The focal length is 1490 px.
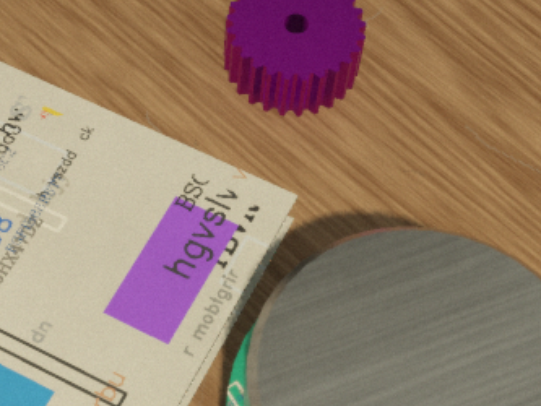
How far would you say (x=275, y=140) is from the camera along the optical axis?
46.0 centimetres

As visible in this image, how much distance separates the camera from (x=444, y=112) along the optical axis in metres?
0.470

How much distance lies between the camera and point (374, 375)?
0.305m

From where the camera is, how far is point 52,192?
16.84 inches

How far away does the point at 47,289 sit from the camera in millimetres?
411

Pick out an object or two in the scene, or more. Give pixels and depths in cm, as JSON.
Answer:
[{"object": "gear", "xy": [293, 43], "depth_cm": 45.6}]

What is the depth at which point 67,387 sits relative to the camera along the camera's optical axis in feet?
1.300

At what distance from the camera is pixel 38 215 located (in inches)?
16.67

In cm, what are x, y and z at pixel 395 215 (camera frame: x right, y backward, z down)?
(3.7, -44.9, 0.4)

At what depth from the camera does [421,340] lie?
310 millimetres
